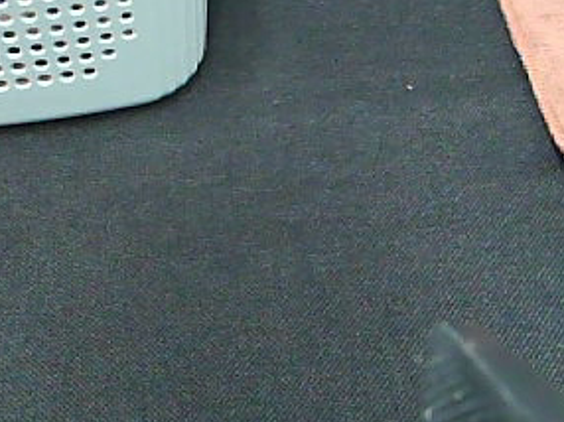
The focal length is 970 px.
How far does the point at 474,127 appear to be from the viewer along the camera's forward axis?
18.25 inches

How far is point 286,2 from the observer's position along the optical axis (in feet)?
1.673

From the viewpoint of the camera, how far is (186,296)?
406mm

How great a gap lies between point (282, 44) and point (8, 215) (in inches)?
6.44

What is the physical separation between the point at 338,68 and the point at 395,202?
84mm

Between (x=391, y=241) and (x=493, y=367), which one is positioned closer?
(x=493, y=367)

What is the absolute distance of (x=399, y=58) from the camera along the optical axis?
48.8 cm

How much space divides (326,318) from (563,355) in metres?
0.092

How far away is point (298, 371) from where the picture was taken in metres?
0.389

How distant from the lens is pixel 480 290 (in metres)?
0.413

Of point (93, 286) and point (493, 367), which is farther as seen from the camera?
point (93, 286)

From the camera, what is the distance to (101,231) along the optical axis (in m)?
0.424

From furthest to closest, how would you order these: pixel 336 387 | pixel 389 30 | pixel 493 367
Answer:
pixel 389 30, pixel 336 387, pixel 493 367

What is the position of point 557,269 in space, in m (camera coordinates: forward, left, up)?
(0.420, -0.113, -0.023)

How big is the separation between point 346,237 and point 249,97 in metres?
0.091

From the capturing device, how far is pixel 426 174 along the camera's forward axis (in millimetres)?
447

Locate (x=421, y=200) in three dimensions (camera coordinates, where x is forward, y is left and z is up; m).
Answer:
(0.439, -0.061, 0.005)

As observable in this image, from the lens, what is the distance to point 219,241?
42.3cm

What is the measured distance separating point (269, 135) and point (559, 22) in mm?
164

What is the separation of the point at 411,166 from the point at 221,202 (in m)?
0.088

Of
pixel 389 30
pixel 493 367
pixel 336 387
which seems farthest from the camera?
pixel 389 30

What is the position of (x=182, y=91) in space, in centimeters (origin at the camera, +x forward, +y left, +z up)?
(47.2, 4.9, 5.8)
